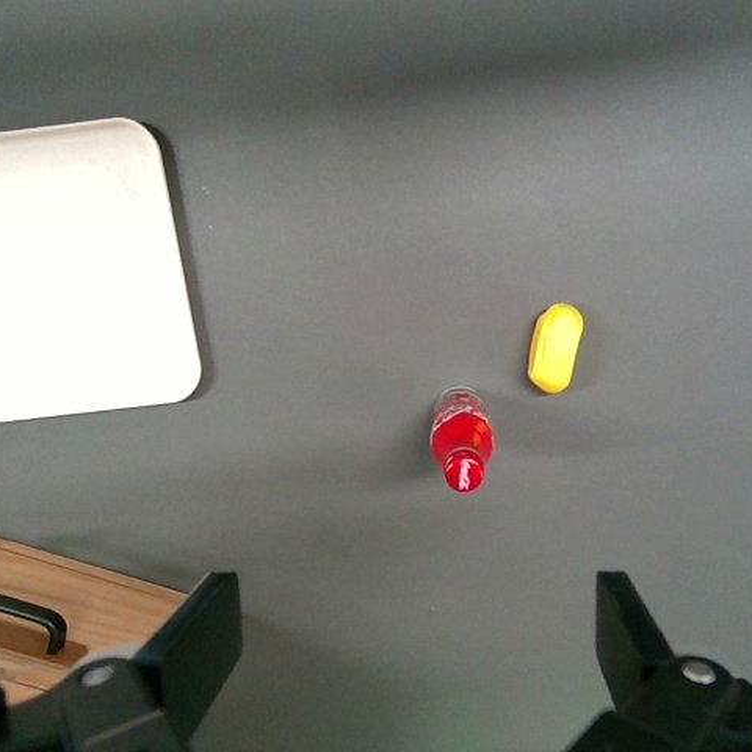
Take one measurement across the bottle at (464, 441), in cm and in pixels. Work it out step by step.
Actual size ≈ 5.3 cm
Edge pixels: (430, 441), (494, 441)
Size in the image = 494 − 430 = 64 px
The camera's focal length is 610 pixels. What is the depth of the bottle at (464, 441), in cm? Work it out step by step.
Depth = focal length × actual size / size in the image = 610 × 5.3 / 64 = 50.5 cm
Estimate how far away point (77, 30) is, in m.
0.535
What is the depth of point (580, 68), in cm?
54.8
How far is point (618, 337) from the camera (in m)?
0.591
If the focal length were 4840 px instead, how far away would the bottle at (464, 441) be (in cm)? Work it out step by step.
Depth = focal length × actual size / size in the image = 4840 × 5.3 / 64 = 400.8 cm
